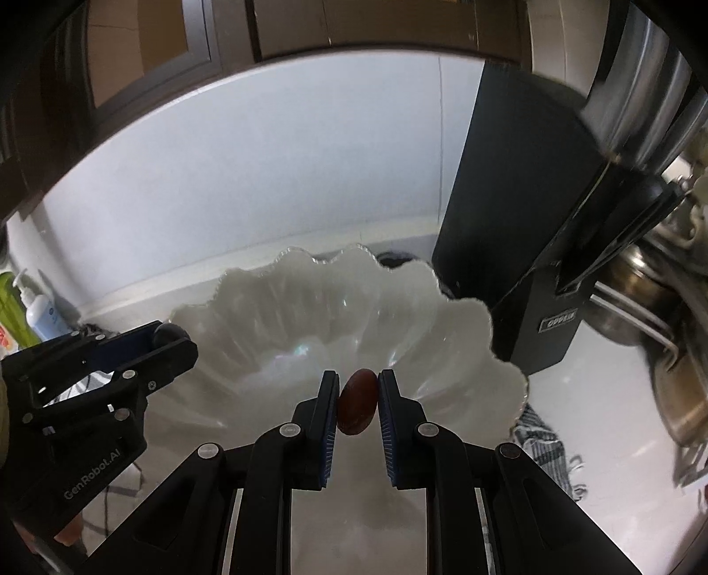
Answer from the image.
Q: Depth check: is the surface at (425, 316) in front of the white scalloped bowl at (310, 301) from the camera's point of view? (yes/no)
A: Yes
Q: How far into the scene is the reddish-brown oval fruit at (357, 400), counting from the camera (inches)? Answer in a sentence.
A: From the viewpoint of this photo, the reddish-brown oval fruit at (357, 400) is 4.1 inches away.
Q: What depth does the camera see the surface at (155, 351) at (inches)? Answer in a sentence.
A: The surface at (155, 351) lies at roughly 4.3 inches from the camera.
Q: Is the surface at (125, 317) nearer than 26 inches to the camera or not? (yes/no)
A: Yes
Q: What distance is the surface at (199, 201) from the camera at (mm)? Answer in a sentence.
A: The surface at (199, 201) sits 235 millimetres from the camera.
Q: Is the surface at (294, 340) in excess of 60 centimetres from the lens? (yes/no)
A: No
